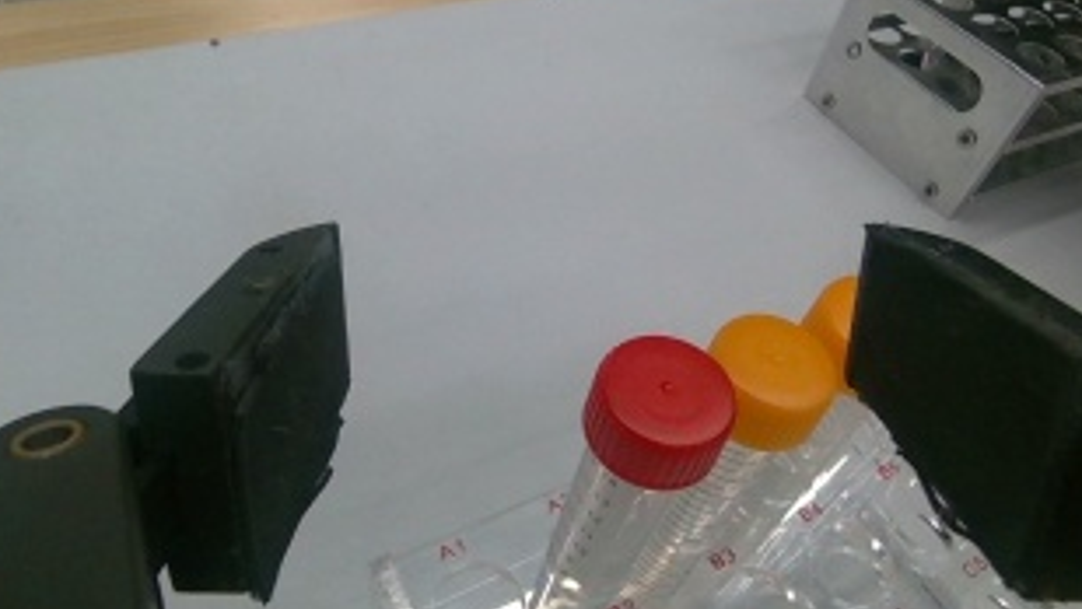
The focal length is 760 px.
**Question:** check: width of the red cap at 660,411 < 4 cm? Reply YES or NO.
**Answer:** YES

